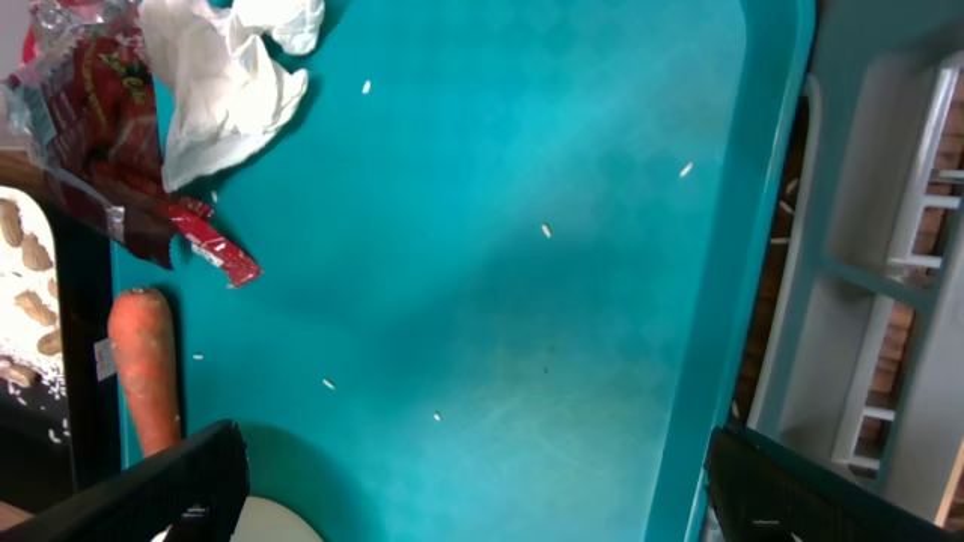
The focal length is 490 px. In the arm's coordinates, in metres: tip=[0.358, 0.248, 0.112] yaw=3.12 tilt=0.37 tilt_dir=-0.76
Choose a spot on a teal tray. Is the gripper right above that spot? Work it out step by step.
Teal tray: at (544, 107)
Spot straight below the gripper: (555, 306)
Offset right in the picture ~ -0.007 m
Offset up in the picture ~ 0.079 m
Picture right, in the arm's axes = (cos(yaw), sin(yaw)) = (cos(3.12), sin(3.12)) = (-1.000, 0.022)
Picture up, in the arm's axes = (-sin(yaw), cos(yaw)) = (-0.022, -1.000)
Move = offset right * picture right + offset up * picture up = -0.007 * (-1.000, 0.022) + 0.079 * (-0.022, -1.000) = (0.005, -0.079) m
New position = tip + move = (0.358, 0.248) + (0.005, -0.079) = (0.363, 0.169) m
Length of the move = sqrt(0.005**2 + (-0.079)**2) = 0.079 m
Lined up (within 0.02 m)? 0.079 >= 0.02, so no
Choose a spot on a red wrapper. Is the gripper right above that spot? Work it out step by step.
Red wrapper: at (82, 91)
Spot straight below the gripper: (555, 306)
Offset right in the picture ~ -0.165 m
Offset up in the picture ~ 0.082 m
Picture right, in the arm's axes = (cos(yaw), sin(yaw)) = (cos(3.12), sin(3.12)) = (-1.000, 0.022)
Picture up, in the arm's axes = (-sin(yaw), cos(yaw)) = (-0.022, -1.000)
Move = offset right * picture right + offset up * picture up = -0.165 * (-1.000, 0.022) + 0.082 * (-0.022, -1.000) = (0.163, -0.086) m
New position = tip + move = (0.358, 0.248) + (0.163, -0.086) = (0.521, 0.162) m
Length of the move = sqrt(0.163**2 + (-0.086)**2) = 0.184 m
Lined up (within 0.02 m)? 0.184 >= 0.02, so no
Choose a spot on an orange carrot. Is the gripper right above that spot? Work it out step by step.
Orange carrot: at (139, 322)
Spot straight below the gripper: (555, 306)
Offset right in the picture ~ -0.206 m
Offset up in the picture ~ -0.020 m
Picture right, in the arm's axes = (cos(yaw), sin(yaw)) = (cos(3.12), sin(3.12)) = (-1.000, 0.022)
Picture up, in the arm's axes = (-sin(yaw), cos(yaw)) = (-0.022, -1.000)
Move = offset right * picture right + offset up * picture up = -0.206 * (-1.000, 0.022) + (-0.020) * (-0.022, -1.000) = (0.206, 0.015) m
New position = tip + move = (0.358, 0.248) + (0.206, 0.015) = (0.564, 0.263) m
Length of the move = sqrt(0.206**2 + 0.015**2) = 0.207 m
Lined up (within 0.02 m)? 0.207 >= 0.02, so no
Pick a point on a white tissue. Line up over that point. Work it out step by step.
White tissue: at (235, 91)
Spot straight below the gripper: (555, 306)
Offset right in the picture ~ -0.131 m
Offset up in the picture ~ 0.087 m
Picture right, in the arm's axes = (cos(yaw), sin(yaw)) = (cos(3.12), sin(3.12)) = (-1.000, 0.022)
Picture up, in the arm's axes = (-sin(yaw), cos(yaw)) = (-0.022, -1.000)
Move = offset right * picture right + offset up * picture up = -0.131 * (-1.000, 0.022) + 0.087 * (-0.022, -1.000) = (0.129, -0.090) m
New position = tip + move = (0.358, 0.248) + (0.129, -0.090) = (0.487, 0.158) m
Length of the move = sqrt(0.129**2 + (-0.090)**2) = 0.157 m
Lined up before moving (within 0.02 m)? 0.157 >= 0.02, so no
